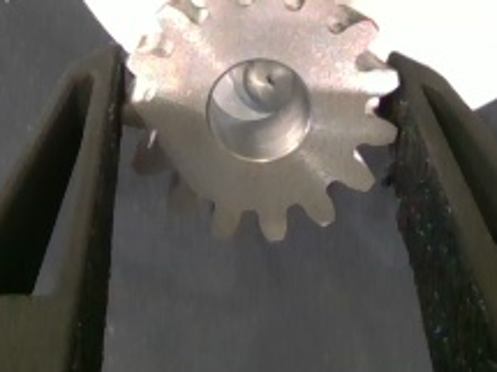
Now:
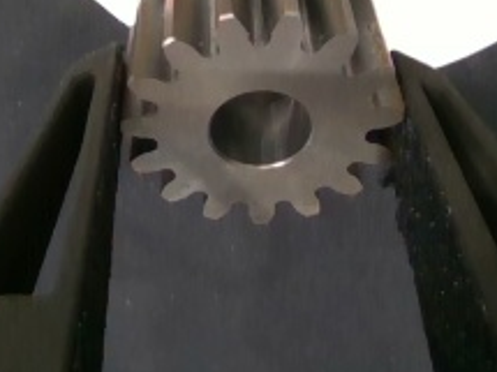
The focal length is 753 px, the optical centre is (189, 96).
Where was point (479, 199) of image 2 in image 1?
on the gripper
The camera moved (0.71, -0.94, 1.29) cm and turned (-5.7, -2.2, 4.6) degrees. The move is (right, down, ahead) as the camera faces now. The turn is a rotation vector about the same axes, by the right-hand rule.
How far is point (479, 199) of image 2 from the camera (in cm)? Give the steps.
Match in image 1: it moves with the camera, so can't triangulate
Depth ≈ 9.3 cm
